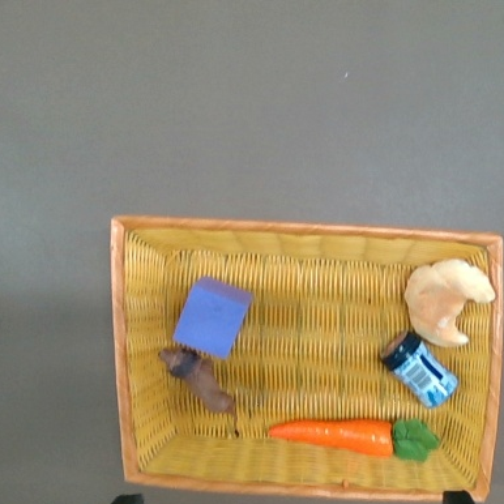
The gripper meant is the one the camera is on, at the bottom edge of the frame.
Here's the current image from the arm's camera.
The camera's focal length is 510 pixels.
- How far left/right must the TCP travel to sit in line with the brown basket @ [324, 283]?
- 9 millimetres to the right
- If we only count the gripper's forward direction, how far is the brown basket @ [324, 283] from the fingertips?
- 411 millimetres
